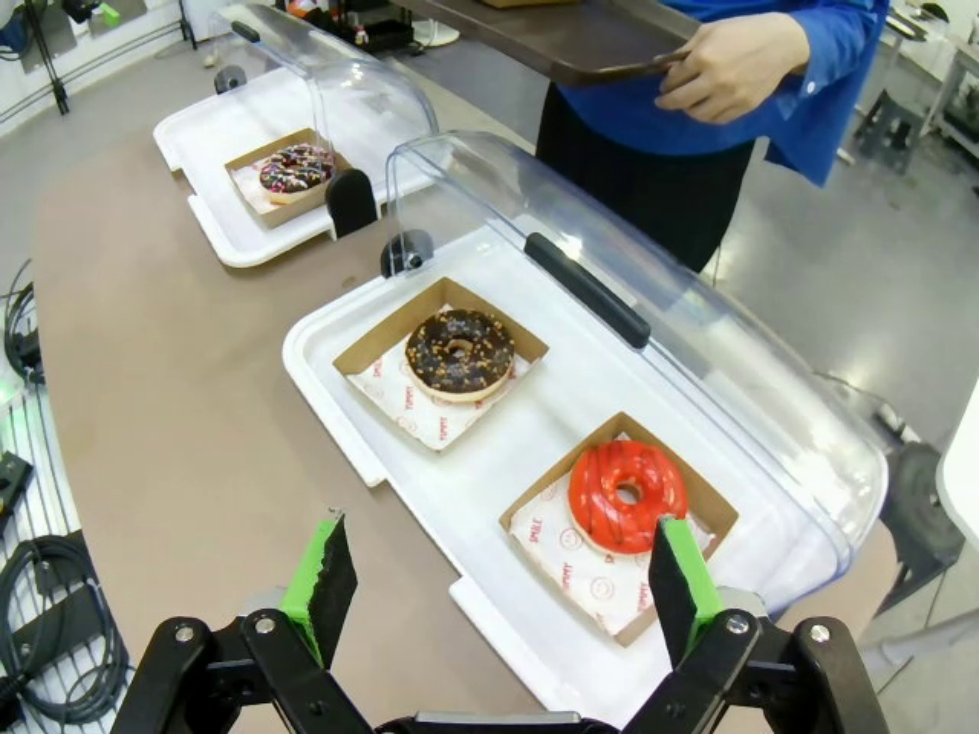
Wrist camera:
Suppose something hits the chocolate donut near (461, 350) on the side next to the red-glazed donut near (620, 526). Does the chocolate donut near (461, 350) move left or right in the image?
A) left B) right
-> A
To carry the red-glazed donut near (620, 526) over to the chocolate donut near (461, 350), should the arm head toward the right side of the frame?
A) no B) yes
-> A
